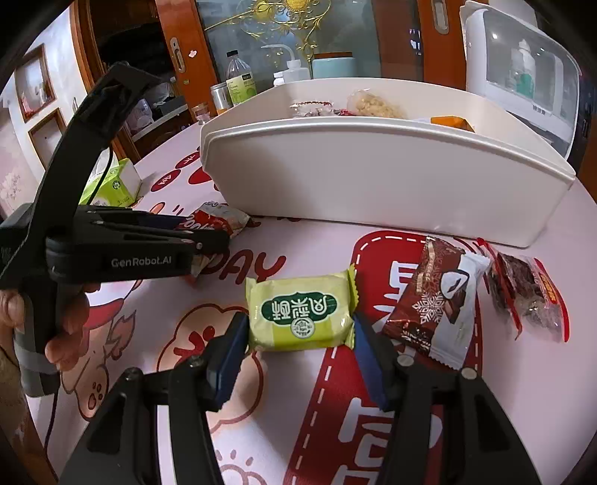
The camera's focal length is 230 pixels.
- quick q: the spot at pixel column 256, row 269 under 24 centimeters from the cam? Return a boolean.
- true
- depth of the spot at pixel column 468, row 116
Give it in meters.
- about 0.220 meters
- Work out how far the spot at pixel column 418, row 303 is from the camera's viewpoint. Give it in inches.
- about 4.6 inches
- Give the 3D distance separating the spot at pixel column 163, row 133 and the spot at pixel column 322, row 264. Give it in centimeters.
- about 158.9 centimeters
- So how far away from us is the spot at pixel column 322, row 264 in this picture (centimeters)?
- about 15.8 centimeters
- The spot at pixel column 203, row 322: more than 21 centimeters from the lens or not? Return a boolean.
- false
